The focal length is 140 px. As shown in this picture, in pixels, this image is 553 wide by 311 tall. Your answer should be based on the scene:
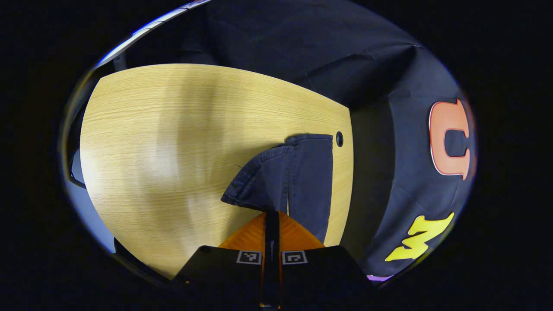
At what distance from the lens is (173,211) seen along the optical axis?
14.0cm

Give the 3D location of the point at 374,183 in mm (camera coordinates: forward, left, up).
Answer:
(431, -388, -115)

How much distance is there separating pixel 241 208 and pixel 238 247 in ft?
0.463

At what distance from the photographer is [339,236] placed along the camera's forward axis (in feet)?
1.813

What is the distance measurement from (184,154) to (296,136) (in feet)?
0.673

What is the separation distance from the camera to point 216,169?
0.603 feet

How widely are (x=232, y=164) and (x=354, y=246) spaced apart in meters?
0.753

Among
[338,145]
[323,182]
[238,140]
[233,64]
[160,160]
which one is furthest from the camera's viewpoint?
[233,64]

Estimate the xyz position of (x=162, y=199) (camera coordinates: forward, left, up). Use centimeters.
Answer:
(13.2, 15.2, -6.4)

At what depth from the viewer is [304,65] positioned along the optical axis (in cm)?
46.5

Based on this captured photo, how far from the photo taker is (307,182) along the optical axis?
1.017ft

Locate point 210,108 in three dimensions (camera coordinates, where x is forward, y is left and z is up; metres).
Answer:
(0.170, 0.093, 0.080)

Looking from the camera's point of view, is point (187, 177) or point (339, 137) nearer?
point (187, 177)

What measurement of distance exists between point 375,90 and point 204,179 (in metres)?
0.622

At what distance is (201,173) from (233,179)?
0.046m

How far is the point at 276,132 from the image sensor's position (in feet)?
0.817

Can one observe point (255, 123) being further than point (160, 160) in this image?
Yes

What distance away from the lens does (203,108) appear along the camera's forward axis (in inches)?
6.46

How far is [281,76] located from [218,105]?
53.2 centimetres

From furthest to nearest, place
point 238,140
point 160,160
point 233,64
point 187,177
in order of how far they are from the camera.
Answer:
1. point 233,64
2. point 238,140
3. point 187,177
4. point 160,160

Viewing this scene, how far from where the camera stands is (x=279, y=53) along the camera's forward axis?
1.397ft

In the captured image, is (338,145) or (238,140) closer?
(238,140)

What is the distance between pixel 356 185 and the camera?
511mm
